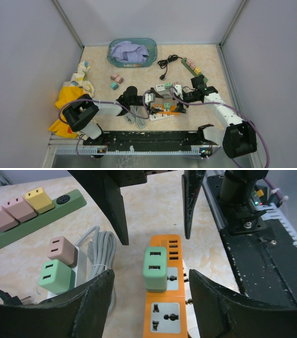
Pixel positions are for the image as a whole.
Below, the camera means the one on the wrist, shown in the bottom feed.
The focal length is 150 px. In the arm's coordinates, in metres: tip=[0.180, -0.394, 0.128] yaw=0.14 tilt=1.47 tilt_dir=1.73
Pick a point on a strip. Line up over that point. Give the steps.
Strip: pixel (164, 313)
Where the gripper would land: (152, 277)
Gap right in the picture ≈ 0.006 m
Gap up in the picture ≈ -0.026 m
Picture right, in the arm's axes = (cos(yaw), sin(yaw)) = (cos(0.14), sin(0.14)) = (0.990, 0.140)
Picture up, in the arm's axes = (-sin(yaw), cos(yaw)) = (-0.140, 0.990)
Move = gap right × picture right + gap up × picture up = 0.006 × (0.990, 0.140) + (-0.026) × (-0.140, 0.990) = (0.010, -0.025) m
New position = tip + move = (0.180, -0.394) + (0.010, -0.025) = (0.190, -0.419) m
Distance to move = √(0.010² + (-0.025)²) = 0.027 m
Lined up before the move (within 0.02 m)? 0.027 ≥ 0.02, so no
